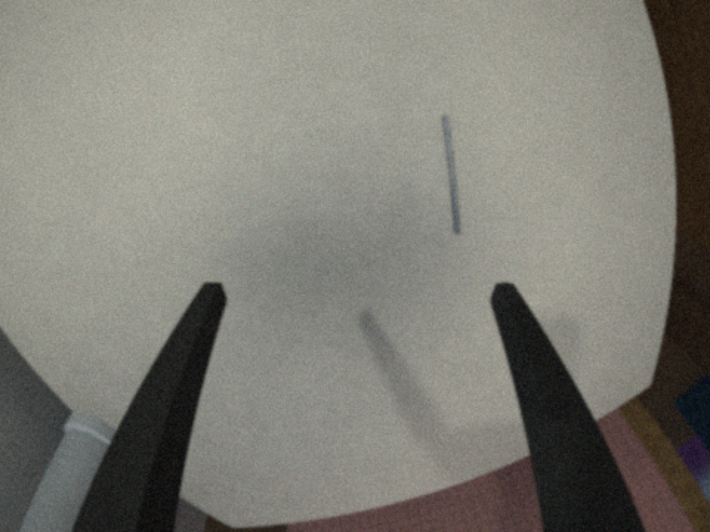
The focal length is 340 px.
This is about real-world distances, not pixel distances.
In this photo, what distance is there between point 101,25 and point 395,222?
216 millimetres

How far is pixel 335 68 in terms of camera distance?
15.1 cm

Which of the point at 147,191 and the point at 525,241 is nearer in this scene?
the point at 147,191

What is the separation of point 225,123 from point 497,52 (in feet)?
0.494

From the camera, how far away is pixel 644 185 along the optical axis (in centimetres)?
18.3

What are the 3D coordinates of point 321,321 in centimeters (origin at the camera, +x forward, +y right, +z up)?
(21.8, -2.2, -3.6)

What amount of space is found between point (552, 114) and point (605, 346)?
0.726 ft

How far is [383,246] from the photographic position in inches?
7.72

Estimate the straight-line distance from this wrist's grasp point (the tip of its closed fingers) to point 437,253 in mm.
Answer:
108

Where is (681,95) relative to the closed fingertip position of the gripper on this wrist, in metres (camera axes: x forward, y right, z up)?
(0.221, 0.537, 0.292)

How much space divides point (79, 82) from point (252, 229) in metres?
0.150

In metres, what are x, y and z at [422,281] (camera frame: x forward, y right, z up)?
(0.208, 0.042, -0.010)

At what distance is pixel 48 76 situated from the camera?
0.425 feet

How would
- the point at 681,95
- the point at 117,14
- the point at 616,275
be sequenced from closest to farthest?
the point at 117,14 < the point at 616,275 < the point at 681,95

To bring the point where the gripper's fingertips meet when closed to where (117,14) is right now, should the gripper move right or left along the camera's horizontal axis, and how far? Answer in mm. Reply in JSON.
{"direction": "left", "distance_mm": 136}

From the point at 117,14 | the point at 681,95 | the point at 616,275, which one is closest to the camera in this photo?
the point at 117,14

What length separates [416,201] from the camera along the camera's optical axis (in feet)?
0.606

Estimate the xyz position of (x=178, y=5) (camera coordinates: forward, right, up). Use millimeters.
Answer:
(126, -95, 138)

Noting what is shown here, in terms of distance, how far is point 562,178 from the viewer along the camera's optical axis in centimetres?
18.1

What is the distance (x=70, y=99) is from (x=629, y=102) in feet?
1.175

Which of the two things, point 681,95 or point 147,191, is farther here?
point 681,95

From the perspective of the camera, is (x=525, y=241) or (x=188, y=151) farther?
(x=525, y=241)

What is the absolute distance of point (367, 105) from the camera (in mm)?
160

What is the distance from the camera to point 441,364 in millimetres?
241

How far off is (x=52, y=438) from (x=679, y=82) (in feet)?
3.428

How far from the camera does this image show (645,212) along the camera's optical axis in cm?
19.2
